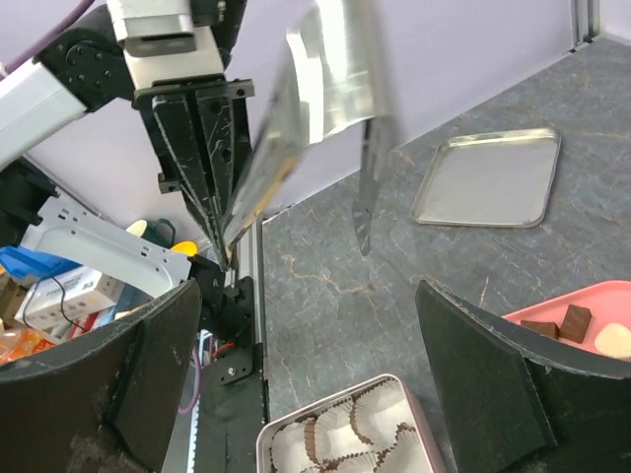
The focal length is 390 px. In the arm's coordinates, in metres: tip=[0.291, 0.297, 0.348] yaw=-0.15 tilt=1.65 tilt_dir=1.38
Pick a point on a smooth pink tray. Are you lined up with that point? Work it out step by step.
Smooth pink tray: at (607, 300)
Spot straight below the gripper: below the picture
Offset right in the picture ≈ 0.181 m
Offset up in the picture ≈ 0.141 m
Picture right, in the arm's axes = (cos(yaw), sin(yaw)) = (cos(-0.15), sin(-0.15)) = (0.989, -0.149)
Picture up, in the arm's axes = (-sin(yaw), cos(yaw)) = (0.149, 0.989)
Move = offset right * picture right + offset up * picture up = 0.181 * (0.989, -0.149) + 0.141 * (0.149, 0.989) = (0.200, 0.112) m
Goal = tip + move = (0.291, 0.297) + (0.200, 0.112) = (0.491, 0.409) m
Length of the move = sqrt(0.200^2 + 0.112^2) = 0.229 m
Lined up (within 0.02 m)? 0.229 >= 0.02, so no
